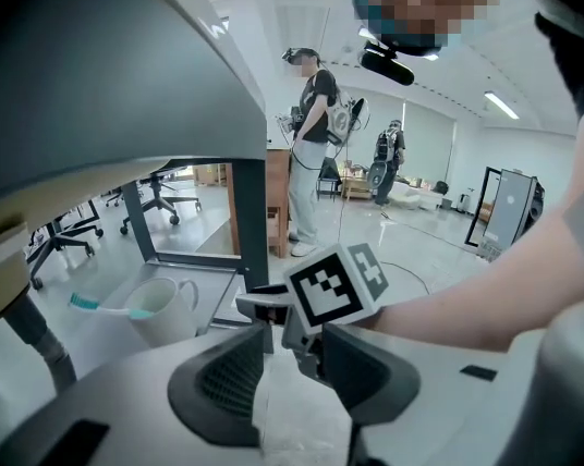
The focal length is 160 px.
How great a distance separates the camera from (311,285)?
0.455 feet

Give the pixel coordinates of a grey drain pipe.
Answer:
(35, 334)

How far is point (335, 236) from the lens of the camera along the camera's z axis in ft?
5.204

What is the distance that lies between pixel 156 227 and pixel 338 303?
1.224 meters

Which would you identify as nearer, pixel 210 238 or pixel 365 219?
pixel 210 238

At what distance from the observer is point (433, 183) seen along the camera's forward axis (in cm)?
345.0

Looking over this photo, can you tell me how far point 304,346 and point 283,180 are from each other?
2.974 ft

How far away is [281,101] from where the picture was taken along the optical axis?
276.0cm

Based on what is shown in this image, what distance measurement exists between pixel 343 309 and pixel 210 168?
3.374 m

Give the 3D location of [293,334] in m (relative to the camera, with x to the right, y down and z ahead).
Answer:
(0.002, 0.109, 0.157)

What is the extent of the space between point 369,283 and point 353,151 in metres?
3.889

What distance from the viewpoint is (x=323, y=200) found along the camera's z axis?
117.58 inches

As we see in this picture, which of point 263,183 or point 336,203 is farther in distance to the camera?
point 336,203

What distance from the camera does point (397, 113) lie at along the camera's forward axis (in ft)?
9.381

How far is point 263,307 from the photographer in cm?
19.7

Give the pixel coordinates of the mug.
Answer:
[158,306]

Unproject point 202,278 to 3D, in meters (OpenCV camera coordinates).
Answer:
(-0.205, 0.101, 0.337)

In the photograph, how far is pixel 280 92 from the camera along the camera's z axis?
8.787 ft

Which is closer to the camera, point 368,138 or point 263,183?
point 263,183
